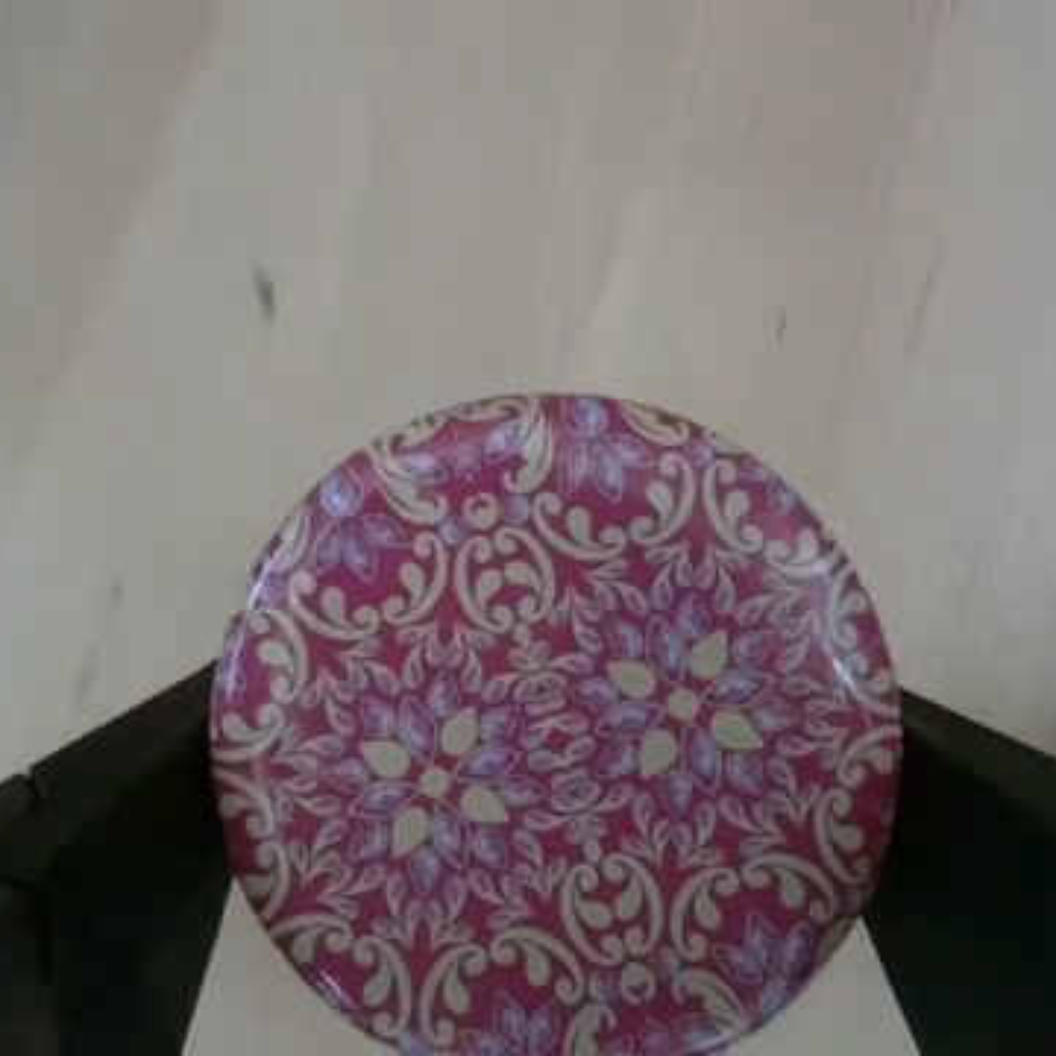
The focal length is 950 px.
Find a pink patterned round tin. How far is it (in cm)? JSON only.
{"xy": [561, 737], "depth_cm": 8.3}
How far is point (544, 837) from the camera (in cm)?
8.3
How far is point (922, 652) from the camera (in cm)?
16.6
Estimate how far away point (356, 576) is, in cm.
8.4
